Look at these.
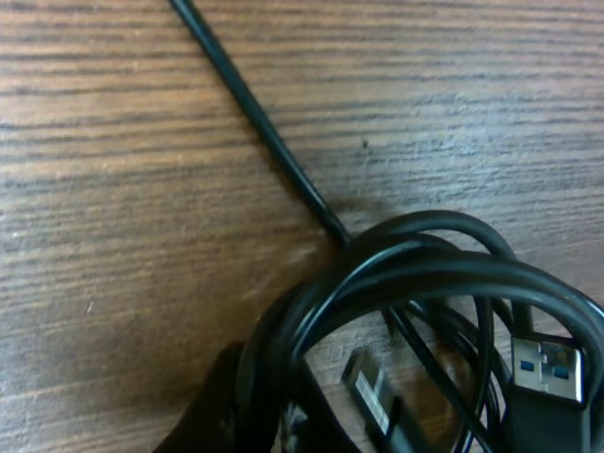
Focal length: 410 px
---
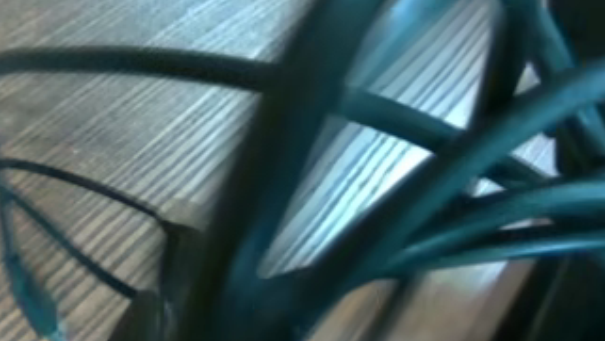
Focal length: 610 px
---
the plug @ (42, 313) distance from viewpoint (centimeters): 22.8
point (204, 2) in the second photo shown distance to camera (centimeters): 27.6
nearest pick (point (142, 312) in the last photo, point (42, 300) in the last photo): point (142, 312) in the last photo
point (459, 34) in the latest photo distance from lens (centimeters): 39.0
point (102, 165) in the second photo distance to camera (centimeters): 24.4
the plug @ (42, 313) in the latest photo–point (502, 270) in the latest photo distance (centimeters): 28.1
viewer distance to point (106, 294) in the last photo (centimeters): 24.5
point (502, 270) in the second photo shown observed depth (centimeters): 40.5
